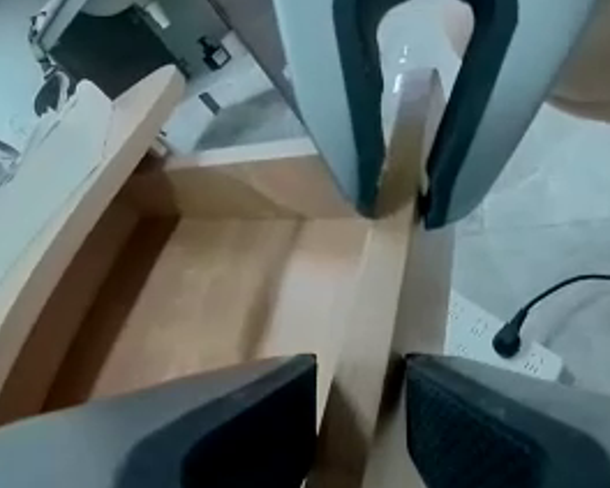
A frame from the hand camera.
Prompt: How far does the floor located at (599, 209) sit from the point at (142, 350)?
Response: About 60.7 cm

Prompt: Depth comparison between the floor located at (599, 209) and the point at (51, 311): which is farther?
Response: The floor located at (599, 209)

Prompt: Need to know the nearer one: the point at (511, 246) or the point at (142, 350).
Response: The point at (142, 350)

Prompt: Check if the point at (558, 350) is closer to camera than the point at (523, 269). (Y/N)
Response: Y

Prompt: Estimate the distance from the camera to the point at (340, 373).
Response: About 11.8 cm

